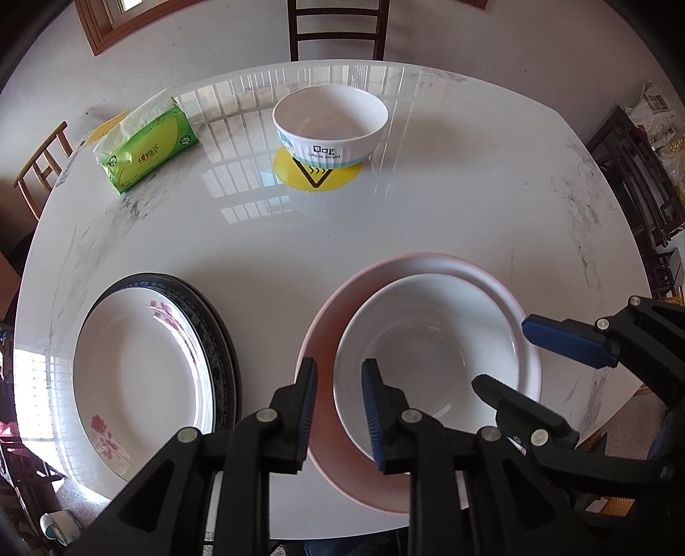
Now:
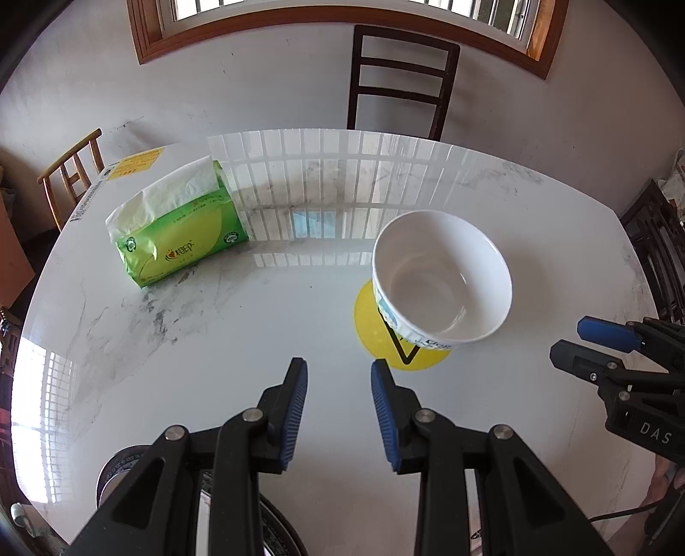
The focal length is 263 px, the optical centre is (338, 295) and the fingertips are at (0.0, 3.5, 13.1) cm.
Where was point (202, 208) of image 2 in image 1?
[163, 121]
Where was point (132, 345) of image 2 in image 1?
[113, 234]
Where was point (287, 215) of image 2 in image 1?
[228, 121]
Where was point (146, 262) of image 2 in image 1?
[124, 167]
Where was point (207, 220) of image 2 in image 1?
[167, 128]
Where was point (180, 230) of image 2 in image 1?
[148, 139]
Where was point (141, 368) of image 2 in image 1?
[119, 244]
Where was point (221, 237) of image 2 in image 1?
[178, 139]
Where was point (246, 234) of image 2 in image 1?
[197, 138]
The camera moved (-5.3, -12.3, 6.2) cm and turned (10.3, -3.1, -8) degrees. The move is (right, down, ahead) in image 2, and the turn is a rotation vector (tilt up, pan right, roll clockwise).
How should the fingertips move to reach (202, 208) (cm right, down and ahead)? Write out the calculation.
Match in image 1: (163, 121)
Lens distortion: too large to triangulate
Estimated depth ≈ 20.4 cm
Right of the camera ≈ -12.2 cm
Down from the camera ≈ -7.8 cm
From the fingertips = (right, down, depth) − fingertips = (-12.2, -7.8, 20.4) − (0.0, 3.5, 13.1) = (-12.2, -11.3, 7.3) cm
Between the fingers? no
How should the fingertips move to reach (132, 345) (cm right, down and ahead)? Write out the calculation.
Match in image 1: (113, 234)
Lens distortion: too large to triangulate
Estimated depth ≈ 20.3 cm
Right of the camera ≈ -20.8 cm
Down from the camera ≈ 5.1 cm
From the fingertips = (right, down, depth) − fingertips = (-20.8, 5.1, 20.3) − (0.0, 3.5, 13.1) = (-20.8, 1.6, 7.2) cm
Between the fingers? no
